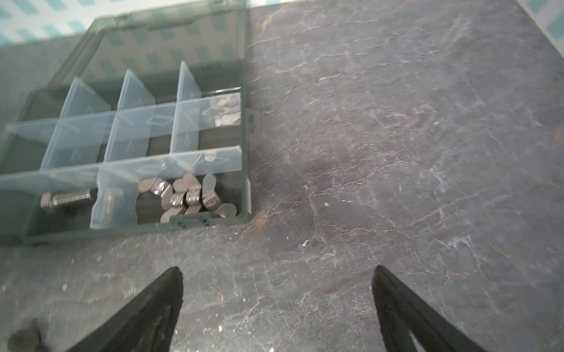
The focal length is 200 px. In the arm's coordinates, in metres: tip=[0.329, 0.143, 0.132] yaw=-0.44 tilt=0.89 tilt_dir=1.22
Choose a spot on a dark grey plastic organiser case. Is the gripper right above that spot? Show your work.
Dark grey plastic organiser case: pixel (118, 123)
Going straight down, the gripper lands at: (288, 271)
Offset right in the picture ≈ -0.188 m
Offset up in the picture ≈ 0.147 m
Picture right, in the arm's axes = (cos(yaw), sin(yaw)) = (cos(-0.44), sin(-0.44)) = (0.905, -0.426)
Picture up, in the arm's axes = (-sin(yaw), cos(yaw)) = (0.426, 0.905)
Move = offset right * picture right + offset up * picture up = -0.188 * (0.905, -0.426) + 0.147 * (0.426, 0.905) = (-0.108, 0.213) m
Target = tip + move = (0.329, 0.143) + (-0.108, 0.213) = (0.221, 0.356) m
Distance to move = sqrt((-0.108)^2 + 0.213^2) = 0.239 m
Lined up (within 0.02 m)? 0.239 >= 0.02, so no
